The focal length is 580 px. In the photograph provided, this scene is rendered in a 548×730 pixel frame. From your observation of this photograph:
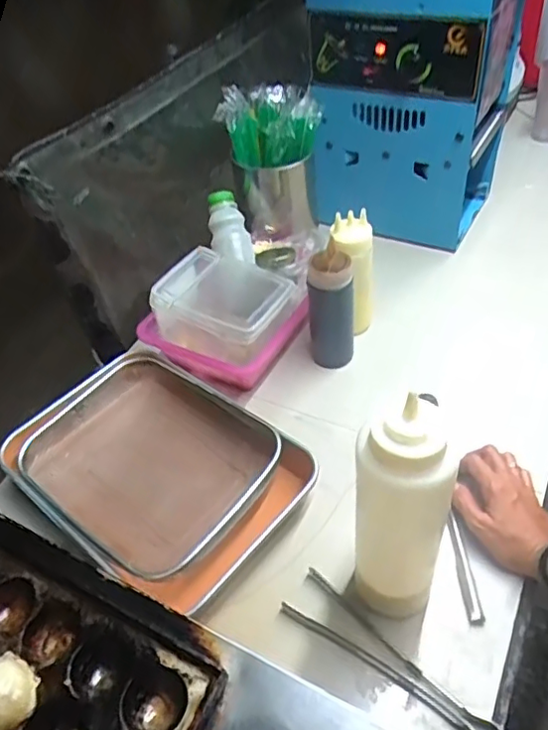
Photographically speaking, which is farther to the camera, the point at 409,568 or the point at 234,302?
the point at 234,302

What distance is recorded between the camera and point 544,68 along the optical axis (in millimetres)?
1278

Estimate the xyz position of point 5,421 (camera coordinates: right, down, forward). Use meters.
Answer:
(-1.002, 0.209, 2.177)

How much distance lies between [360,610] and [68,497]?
0.360 metres

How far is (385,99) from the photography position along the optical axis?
86.0cm

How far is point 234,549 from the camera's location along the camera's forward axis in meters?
0.657

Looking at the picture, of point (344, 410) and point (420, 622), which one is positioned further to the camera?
point (344, 410)

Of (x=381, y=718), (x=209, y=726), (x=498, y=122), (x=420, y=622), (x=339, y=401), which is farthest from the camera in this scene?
(x=498, y=122)

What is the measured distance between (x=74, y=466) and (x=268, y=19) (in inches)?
29.07

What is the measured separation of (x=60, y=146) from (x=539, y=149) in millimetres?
976

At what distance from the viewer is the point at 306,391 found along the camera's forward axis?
2.703 feet

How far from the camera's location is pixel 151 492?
0.701m

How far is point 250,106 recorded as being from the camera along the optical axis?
0.864m

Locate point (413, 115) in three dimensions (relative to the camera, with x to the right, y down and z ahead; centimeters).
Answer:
(20.6, -36.8, 86.1)

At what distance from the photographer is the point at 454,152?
87.8 cm

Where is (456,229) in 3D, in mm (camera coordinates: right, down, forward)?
(336, -250, 1077)

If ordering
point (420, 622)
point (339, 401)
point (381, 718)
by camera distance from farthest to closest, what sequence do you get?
point (339, 401), point (420, 622), point (381, 718)

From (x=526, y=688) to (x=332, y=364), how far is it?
92.7 centimetres

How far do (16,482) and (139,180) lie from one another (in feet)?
1.443

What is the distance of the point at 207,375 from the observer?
799 millimetres

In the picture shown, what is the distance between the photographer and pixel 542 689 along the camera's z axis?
1.242 metres

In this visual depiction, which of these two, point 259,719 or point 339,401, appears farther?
point 339,401

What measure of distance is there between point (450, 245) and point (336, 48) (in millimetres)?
434
